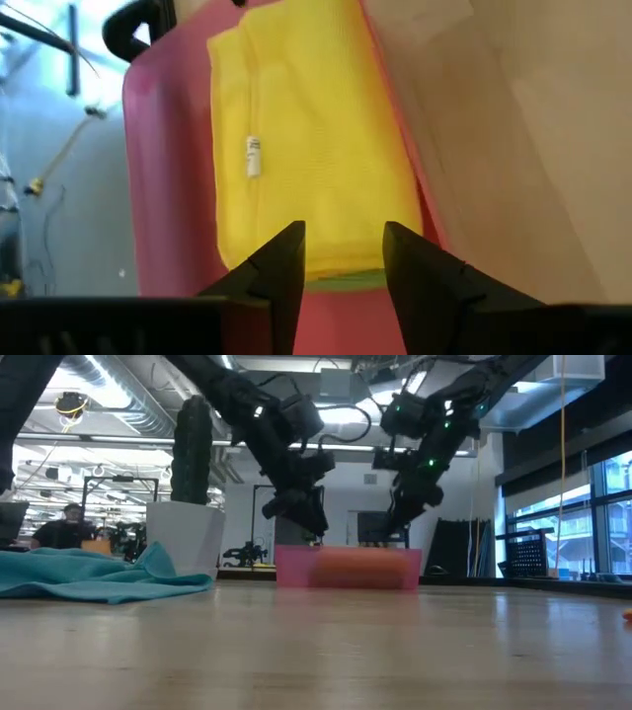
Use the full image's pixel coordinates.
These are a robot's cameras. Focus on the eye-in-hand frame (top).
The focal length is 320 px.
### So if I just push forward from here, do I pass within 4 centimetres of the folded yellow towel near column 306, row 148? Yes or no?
yes

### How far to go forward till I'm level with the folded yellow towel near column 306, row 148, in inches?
2.6 inches

